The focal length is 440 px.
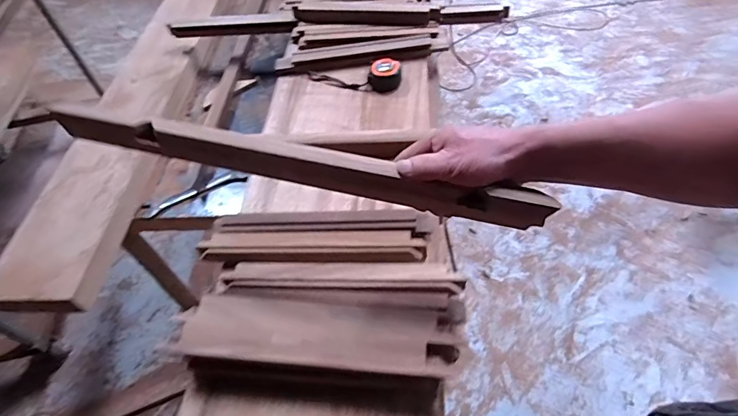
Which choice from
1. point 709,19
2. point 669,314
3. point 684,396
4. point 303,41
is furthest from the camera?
point 709,19

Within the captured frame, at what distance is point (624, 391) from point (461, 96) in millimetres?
1292

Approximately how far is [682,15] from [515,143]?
2.502 m

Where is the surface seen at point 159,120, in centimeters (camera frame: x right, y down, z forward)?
(-23.0, -9.6, 48.3)

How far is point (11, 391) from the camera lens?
134.4 centimetres

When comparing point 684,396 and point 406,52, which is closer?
point 406,52

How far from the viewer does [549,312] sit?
4.457 ft

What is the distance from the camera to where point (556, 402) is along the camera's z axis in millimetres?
1203

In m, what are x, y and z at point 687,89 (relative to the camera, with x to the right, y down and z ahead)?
(1.380, -0.513, 1.905)

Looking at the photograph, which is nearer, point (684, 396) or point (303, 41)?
point (303, 41)

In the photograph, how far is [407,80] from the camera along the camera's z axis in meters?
0.837

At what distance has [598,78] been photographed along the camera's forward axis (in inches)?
77.89

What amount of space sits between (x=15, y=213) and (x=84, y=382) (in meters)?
0.952

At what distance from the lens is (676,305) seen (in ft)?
4.358

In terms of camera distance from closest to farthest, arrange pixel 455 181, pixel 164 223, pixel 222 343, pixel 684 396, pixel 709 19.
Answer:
pixel 455 181, pixel 222 343, pixel 164 223, pixel 684 396, pixel 709 19

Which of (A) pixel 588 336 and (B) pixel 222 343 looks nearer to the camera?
(B) pixel 222 343

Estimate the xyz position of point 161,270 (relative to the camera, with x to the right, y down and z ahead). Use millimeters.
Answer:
(-524, 157, 1110)

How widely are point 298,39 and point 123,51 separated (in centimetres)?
201.3

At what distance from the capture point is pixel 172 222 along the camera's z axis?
814 millimetres

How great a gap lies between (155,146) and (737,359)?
1.546m

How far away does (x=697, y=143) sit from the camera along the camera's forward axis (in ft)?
1.110

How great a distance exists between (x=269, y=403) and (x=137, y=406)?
1.047 metres

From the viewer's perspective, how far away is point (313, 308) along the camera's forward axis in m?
0.510
